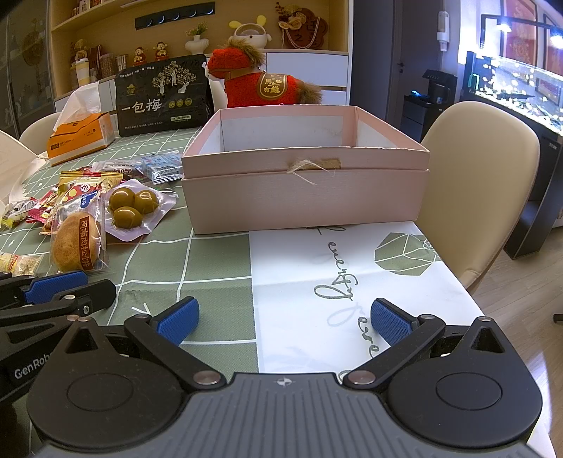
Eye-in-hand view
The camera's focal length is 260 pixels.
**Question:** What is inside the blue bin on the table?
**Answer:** The bin is pink, and no contents are visible.

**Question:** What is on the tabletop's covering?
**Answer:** A striped and leaf-patterned tablecloth

**Question:** Depth to the box at (x=303, y=197), please. I need it in cm.
**Answer:** 19.9

**Question:** Where along the depth axis is the spot at pixel (x=441, y=247), counting from the camera? I need it in cm.
**Answer:** 64.1

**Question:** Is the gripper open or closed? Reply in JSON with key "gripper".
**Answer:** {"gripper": "open"}

